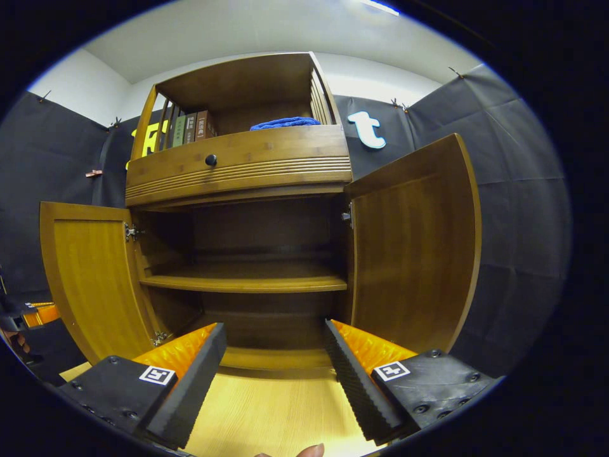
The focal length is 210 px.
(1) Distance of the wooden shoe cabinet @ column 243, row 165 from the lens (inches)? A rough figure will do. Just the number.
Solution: 15
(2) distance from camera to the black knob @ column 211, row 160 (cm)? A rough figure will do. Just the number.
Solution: 35
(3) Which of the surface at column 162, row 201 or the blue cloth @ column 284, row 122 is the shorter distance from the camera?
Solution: surface at column 162, row 201
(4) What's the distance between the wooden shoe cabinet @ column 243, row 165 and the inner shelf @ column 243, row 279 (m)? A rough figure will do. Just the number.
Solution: 0.30
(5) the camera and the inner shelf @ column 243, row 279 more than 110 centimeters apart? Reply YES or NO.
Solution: NO
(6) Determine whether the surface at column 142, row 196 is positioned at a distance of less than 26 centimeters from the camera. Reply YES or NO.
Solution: NO
